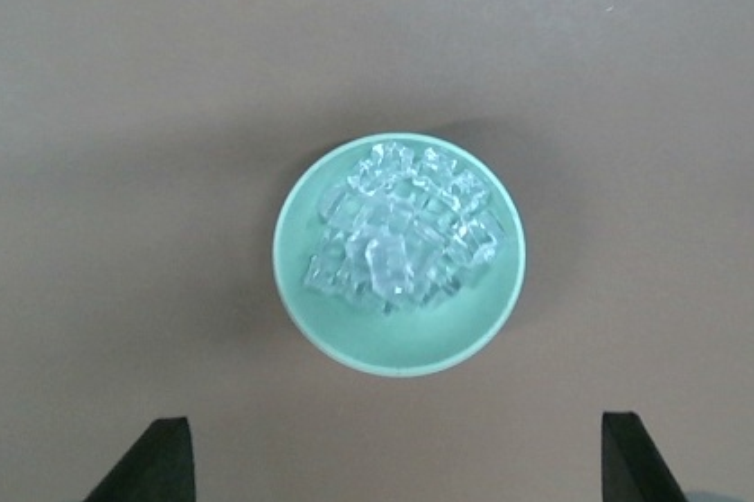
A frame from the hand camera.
How far past the fingertips, in the pointing direction, is the pale green bowl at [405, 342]?
A: 10.7 cm
B: 22.5 cm
B
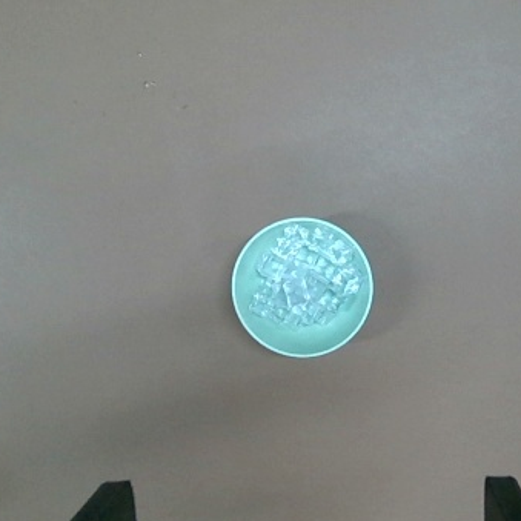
How far past the fingertips, in the pointing direction, is the pale green bowl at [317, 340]?
A: 41.7 cm
B: 79.4 cm
A
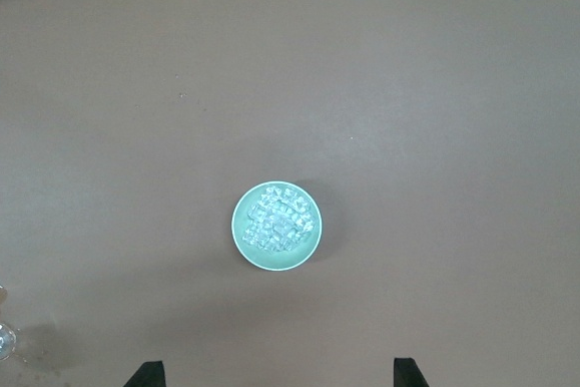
How far past the fingertips, in the pointing direction, is the pale green bowl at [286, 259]?
A: 9.2 cm
B: 43.1 cm
C: 4.2 cm
D: 19.9 cm
B
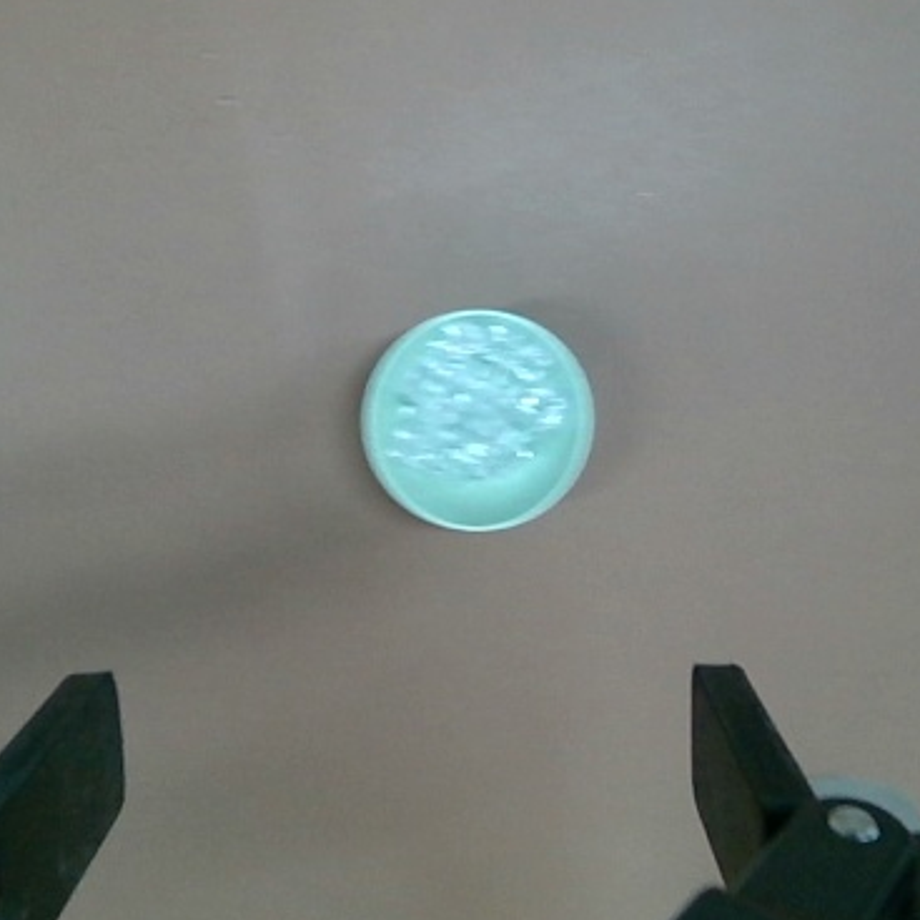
How far past the fingertips, in the pointing direction, is the pale green bowl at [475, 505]?
A: 86.6 cm
B: 42.9 cm
B
